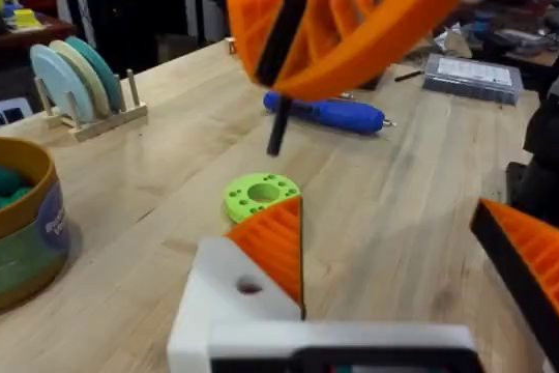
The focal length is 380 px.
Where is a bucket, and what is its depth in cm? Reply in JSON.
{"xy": [21, 238], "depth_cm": 28.8}
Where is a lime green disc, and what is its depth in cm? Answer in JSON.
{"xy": [260, 190], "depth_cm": 45.2}
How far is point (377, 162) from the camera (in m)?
0.550
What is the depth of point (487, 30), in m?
1.530
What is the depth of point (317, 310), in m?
0.336
